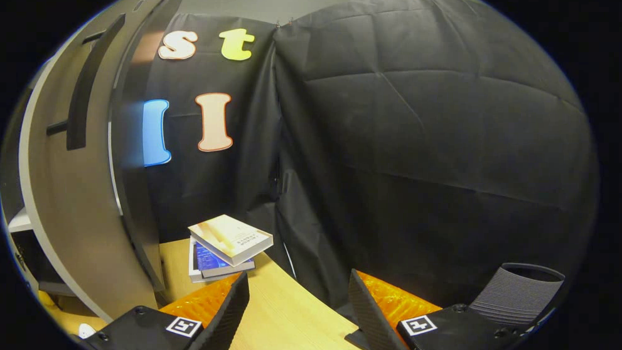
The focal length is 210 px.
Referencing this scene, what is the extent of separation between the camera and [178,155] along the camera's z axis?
71.3 cm

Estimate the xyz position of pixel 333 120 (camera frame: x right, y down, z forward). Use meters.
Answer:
(0.088, -0.236, 0.745)

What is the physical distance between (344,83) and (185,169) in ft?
2.48

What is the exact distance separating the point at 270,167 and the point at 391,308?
3.247 feet

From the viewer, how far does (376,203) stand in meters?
0.67

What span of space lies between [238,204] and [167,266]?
53.1cm

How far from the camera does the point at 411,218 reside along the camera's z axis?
1.932 feet

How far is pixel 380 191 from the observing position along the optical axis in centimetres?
65.8

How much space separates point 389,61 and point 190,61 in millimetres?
844

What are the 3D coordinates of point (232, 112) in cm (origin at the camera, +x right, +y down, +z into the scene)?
(-37.8, -35.9, 89.5)

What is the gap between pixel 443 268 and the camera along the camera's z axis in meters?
0.51

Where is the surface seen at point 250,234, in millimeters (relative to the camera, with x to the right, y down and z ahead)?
(-200, 219, 612)

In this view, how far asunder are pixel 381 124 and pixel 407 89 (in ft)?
0.53

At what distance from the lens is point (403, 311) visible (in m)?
0.07

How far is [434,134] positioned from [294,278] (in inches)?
41.86

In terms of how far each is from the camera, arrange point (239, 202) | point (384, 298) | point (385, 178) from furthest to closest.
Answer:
point (239, 202), point (385, 178), point (384, 298)

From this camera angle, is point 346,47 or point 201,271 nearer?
point 201,271

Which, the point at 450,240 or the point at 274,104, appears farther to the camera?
the point at 274,104

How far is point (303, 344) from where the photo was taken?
30.1 centimetres

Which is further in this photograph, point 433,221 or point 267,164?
point 267,164

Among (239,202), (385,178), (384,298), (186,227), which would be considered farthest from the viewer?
(239,202)

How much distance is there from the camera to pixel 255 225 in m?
1.01

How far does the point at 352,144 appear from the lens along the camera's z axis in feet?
2.32
